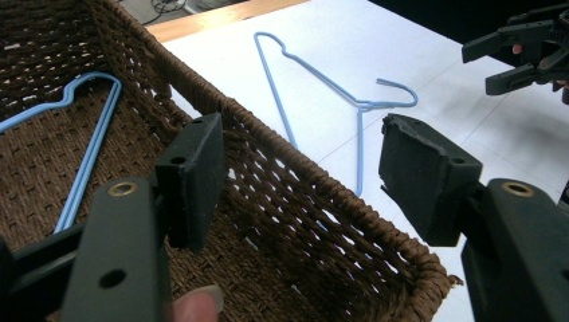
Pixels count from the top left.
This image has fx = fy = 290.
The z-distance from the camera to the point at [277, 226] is 191 mm.
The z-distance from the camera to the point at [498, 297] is 60 mm.
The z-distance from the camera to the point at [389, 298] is 135 mm.
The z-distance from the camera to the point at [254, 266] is 222 mm.
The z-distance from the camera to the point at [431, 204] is 84 mm.
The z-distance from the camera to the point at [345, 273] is 159 mm.
